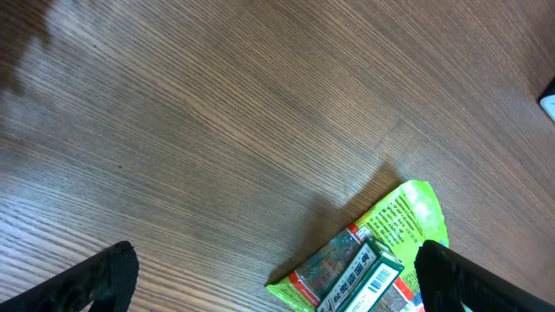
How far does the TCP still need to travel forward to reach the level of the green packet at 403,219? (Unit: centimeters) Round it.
Approximately 15 cm.
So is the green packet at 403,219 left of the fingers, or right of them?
Right.
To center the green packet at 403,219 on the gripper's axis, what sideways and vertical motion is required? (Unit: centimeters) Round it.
12 cm to the right, then 10 cm down.
